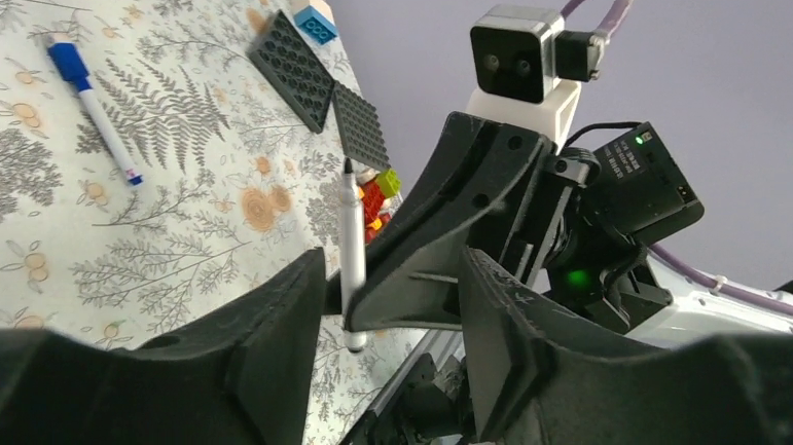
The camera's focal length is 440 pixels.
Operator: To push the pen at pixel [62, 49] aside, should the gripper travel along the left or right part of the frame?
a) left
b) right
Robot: a
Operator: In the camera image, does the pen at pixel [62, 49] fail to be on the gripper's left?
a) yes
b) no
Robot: b
